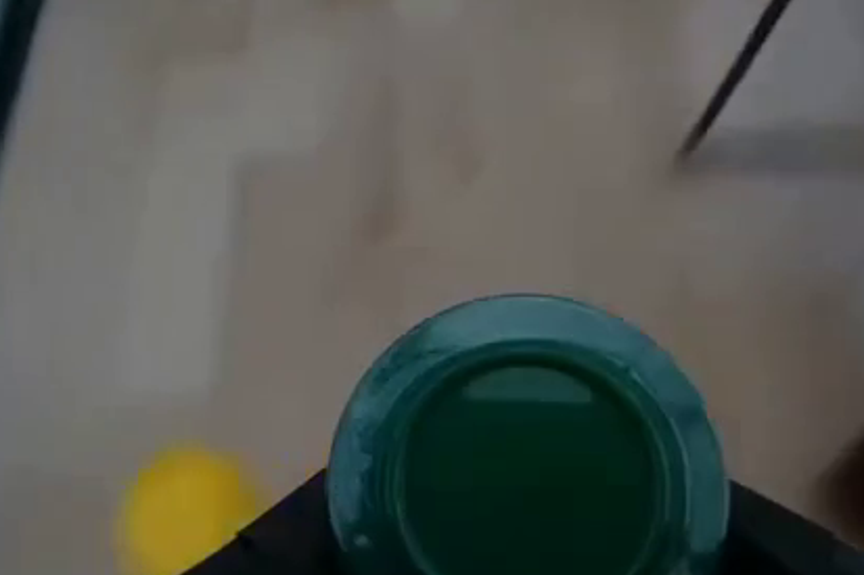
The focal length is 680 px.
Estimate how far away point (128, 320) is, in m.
0.319
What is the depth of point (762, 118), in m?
0.390
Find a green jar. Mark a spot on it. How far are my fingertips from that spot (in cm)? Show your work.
Where the fingertips would meet: pixel (513, 478), depth ≈ 10.9 cm
Green jar: pixel (530, 484), depth ≈ 7.3 cm
Ahead = object depth - fingertip depth = 7.3 - 10.9 = -3.6 cm
Right of the fingertips ≈ -0.2 cm
Down from the fingertips ≈ -0.5 cm
Straight-line distance = sqrt(ahead^2 + right^2 + down^2) = sqrt((-3.6)^2 + (-0.2)^2 + (-0.5)^2) = 3.6 cm
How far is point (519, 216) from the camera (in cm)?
35.3
